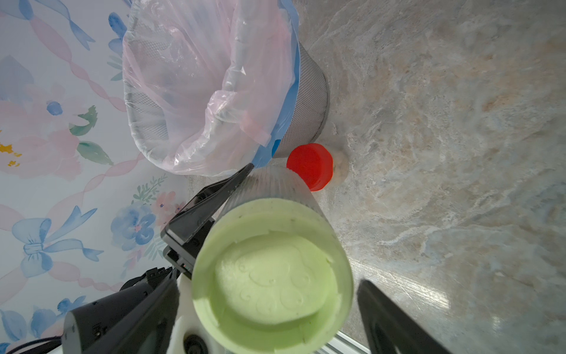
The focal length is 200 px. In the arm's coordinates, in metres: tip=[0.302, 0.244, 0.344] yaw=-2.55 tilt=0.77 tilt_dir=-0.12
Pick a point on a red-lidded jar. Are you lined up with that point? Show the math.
Red-lidded jar: pixel (309, 165)
Going straight down, the gripper lands at: (271, 290)
Offset right in the picture ≈ -0.075 m (measured in the arm's xy plane; from this camera angle, the point appears right of the landing spot)
Offset up in the picture ≈ 0.067 m
Picture right, in the arm's axes = (cos(yaw), sin(yaw)) = (cos(-2.55), sin(-2.55)) = (-0.830, -0.558)
Picture up, in the arm's axes = (-sin(yaw), cos(yaw)) = (0.558, -0.830)
Move = offset right × picture right + offset up × picture up = -0.075 × (-0.830, -0.558) + 0.067 × (0.558, -0.830) = (0.100, -0.014) m
New position = tip + move = (0.302, 0.244) + (0.100, -0.014) = (0.402, 0.230) m
Length of the move = √(0.100² + (-0.014)²) = 0.101 m
Lined up (within 0.02 m)? 0.101 ≥ 0.02, so no
